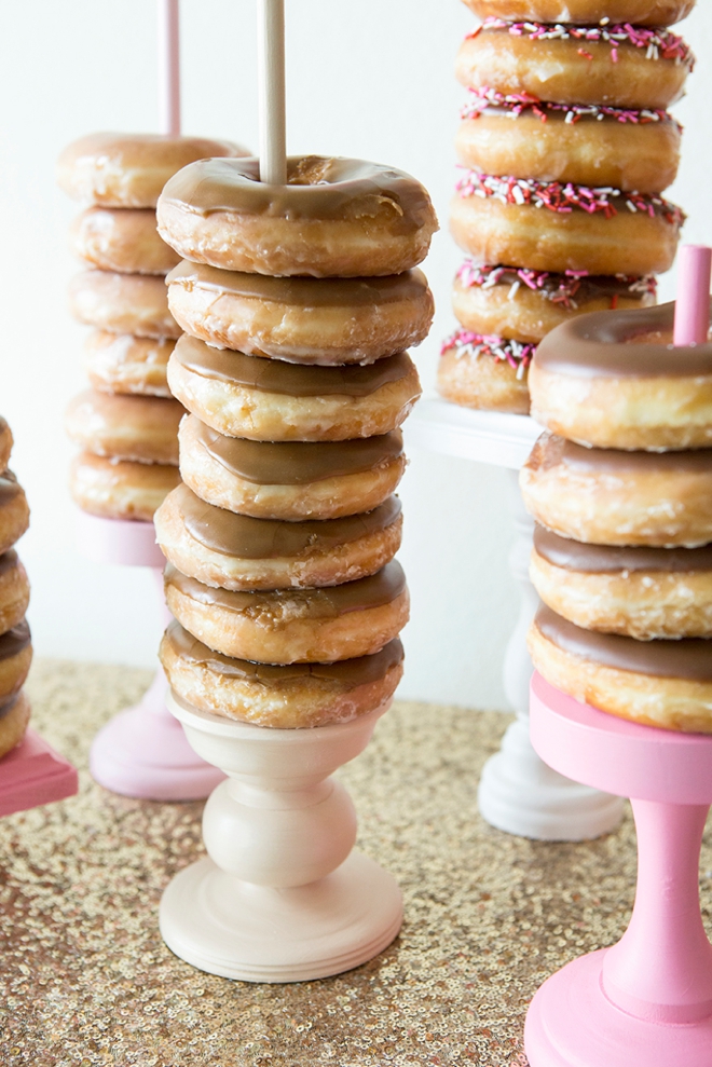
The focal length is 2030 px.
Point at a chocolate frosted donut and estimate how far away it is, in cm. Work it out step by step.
Position in the image: (298, 218)
Opposite edges: (158, 211), (436, 222)
Size in the image = √((436 - 158)² + (222 - 211)²) = 278 px
True size ≈ 8.9 cm
Depth = focal length × true size / size in the image = 2030 × 8.9 / 278 = 65.0 cm
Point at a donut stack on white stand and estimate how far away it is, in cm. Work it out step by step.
Position in the image: (285, 545)
Opposite edges: (272, 979), (298, 163)
Size in the image = √((298 - 272)² + (979 - 163)²) = 816 px
True size ≈ 27.4 cm
Depth = focal length × true size / size in the image = 2030 × 27.4 / 816 = 68.2 cm
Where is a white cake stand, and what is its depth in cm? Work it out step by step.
Position in the image: (516, 760)
Opposite edges: (467, 410), (551, 837)
Size in the image = √((551 - 467)² + (837 - 410)²) = 435 px
True size ≈ 17.9 cm
Depth = focal length × true size / size in the image = 2030 × 17.9 / 435 = 83.5 cm
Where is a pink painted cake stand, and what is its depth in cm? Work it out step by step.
Position in the image: (147, 725)
Opposite edges: (114, 520), (160, 798)
Size in the image = √((160 - 114)² + (798 - 520)²) = 282 px
True size ≈ 12.1 cm
Depth = focal length × true size / size in the image = 2030 × 12.1 / 282 = 87.1 cm
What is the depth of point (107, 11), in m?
0.953
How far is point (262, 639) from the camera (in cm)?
68.2
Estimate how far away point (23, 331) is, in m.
1.008
